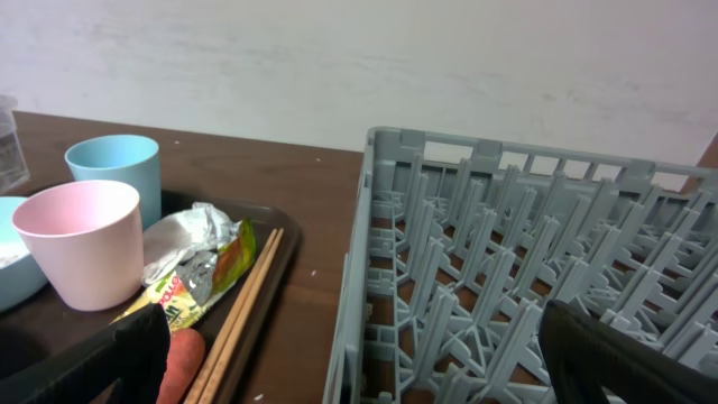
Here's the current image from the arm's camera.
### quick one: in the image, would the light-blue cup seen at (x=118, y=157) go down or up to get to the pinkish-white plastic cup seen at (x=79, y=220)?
down

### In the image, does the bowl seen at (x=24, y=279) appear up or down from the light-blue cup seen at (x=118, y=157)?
down

